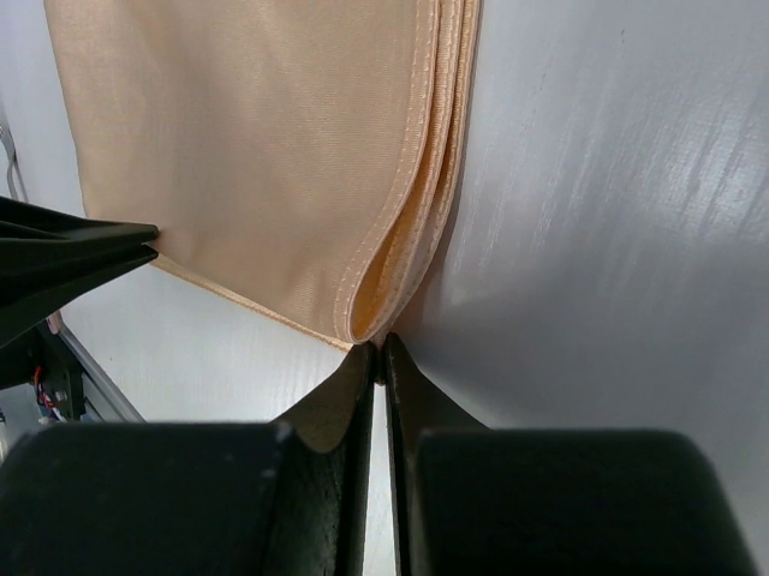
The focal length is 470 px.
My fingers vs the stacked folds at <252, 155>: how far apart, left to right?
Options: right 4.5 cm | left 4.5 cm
left 4.5 cm
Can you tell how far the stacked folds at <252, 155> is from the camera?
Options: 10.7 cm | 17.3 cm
17.3 cm
